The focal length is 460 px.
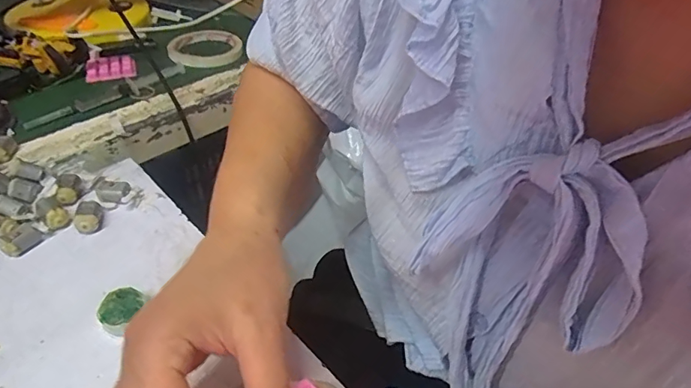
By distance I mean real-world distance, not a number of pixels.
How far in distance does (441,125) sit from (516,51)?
55 millimetres

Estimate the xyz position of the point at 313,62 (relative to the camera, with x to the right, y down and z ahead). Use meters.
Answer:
(-0.023, -0.091, 0.329)

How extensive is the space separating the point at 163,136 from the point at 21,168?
14.4 centimetres

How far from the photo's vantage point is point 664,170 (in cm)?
18.4

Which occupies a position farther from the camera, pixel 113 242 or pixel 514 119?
pixel 113 242

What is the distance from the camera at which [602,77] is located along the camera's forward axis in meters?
0.191

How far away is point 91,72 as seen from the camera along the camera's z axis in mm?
581

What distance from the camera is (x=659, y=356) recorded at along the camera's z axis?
207 mm

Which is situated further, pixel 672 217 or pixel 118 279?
pixel 118 279

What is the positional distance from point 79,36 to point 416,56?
54.4 centimetres

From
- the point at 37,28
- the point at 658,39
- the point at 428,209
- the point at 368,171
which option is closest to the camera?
the point at 658,39

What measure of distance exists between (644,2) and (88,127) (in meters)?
0.488

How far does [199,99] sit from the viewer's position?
54.0 centimetres

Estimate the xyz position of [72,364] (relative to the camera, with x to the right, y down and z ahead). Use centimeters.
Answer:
(-18.7, 11.7, 30.3)

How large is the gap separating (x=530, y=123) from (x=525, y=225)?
5.5cm

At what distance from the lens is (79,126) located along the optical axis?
48.6cm

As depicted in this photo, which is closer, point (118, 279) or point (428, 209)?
point (428, 209)

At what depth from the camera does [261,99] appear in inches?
14.28

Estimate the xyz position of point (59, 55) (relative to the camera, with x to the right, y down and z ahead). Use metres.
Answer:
(-0.358, -0.172, 0.579)

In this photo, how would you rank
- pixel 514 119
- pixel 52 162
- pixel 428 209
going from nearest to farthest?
1. pixel 514 119
2. pixel 428 209
3. pixel 52 162

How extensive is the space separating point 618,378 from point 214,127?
479 mm

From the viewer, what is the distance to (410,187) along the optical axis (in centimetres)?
26.2

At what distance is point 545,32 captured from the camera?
0.620ft
